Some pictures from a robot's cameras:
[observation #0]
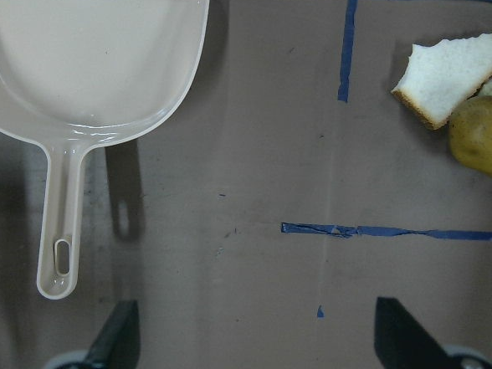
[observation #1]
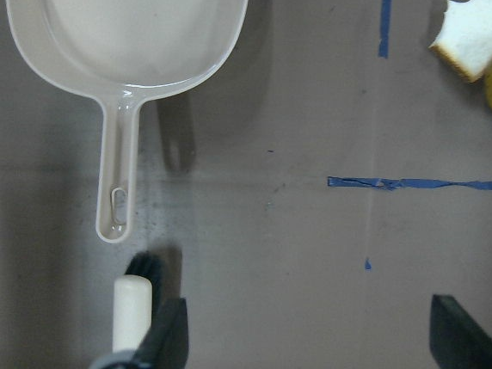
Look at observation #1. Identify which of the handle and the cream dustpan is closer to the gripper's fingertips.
The handle
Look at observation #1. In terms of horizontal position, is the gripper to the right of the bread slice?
No
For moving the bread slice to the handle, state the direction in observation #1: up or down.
Down
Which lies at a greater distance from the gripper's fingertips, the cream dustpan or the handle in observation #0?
The cream dustpan
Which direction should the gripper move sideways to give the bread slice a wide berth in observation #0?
Left
